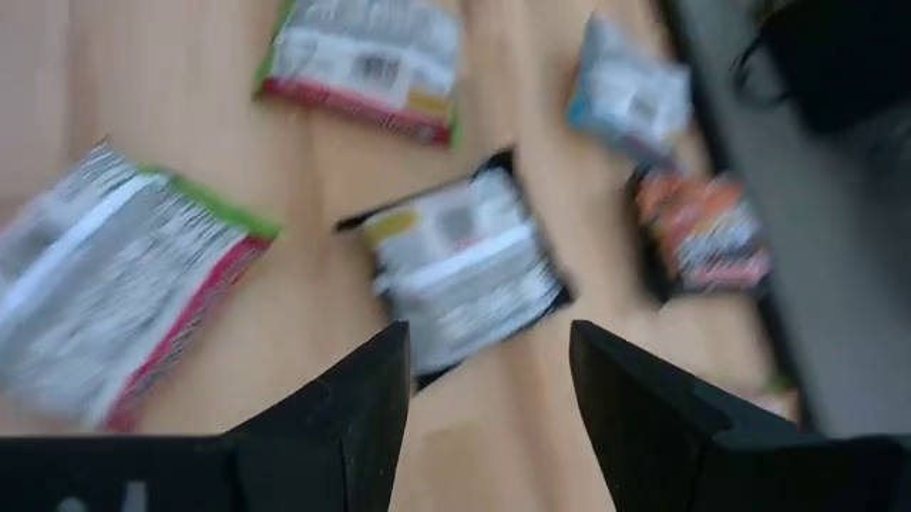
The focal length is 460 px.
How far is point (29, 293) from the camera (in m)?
0.204
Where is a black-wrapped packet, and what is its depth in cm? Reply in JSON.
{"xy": [459, 273], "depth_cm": 29.2}
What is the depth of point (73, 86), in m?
0.271
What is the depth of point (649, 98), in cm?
40.7
